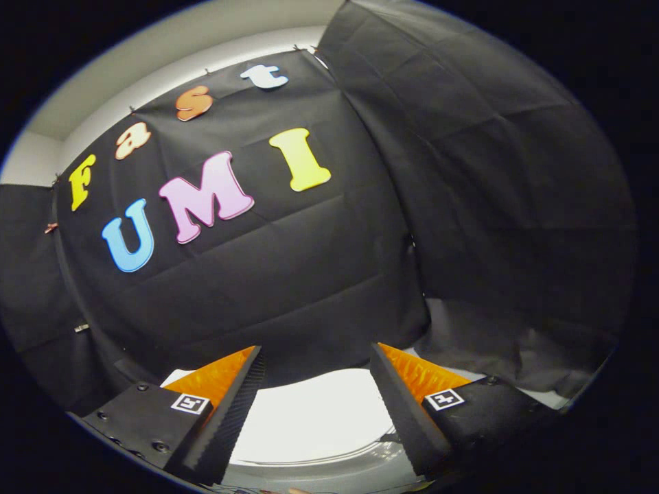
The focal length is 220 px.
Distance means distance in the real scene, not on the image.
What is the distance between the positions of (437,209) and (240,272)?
0.752 metres

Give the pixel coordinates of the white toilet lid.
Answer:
(311, 415)

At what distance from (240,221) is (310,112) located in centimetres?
60.2

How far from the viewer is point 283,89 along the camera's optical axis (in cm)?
77.0

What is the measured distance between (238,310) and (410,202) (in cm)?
81.2

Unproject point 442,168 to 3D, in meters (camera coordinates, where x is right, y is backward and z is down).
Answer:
(0.370, -0.627, -0.296)

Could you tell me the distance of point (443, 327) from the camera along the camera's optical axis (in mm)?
885

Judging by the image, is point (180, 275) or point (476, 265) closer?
point (476, 265)

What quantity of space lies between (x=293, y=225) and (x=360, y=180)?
0.324m

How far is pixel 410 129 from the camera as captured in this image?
2.117ft

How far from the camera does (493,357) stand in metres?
0.596

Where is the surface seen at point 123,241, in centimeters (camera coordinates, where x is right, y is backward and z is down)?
(-90.8, -68.6, -4.5)

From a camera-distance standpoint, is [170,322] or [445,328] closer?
[170,322]

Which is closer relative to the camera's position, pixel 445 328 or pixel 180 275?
pixel 180 275

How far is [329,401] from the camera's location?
0.438 m

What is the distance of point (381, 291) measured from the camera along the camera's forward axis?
34.56 inches

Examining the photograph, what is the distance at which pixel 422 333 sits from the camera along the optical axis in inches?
39.15

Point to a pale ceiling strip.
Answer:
[147,68]

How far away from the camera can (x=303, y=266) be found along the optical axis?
80.7 cm
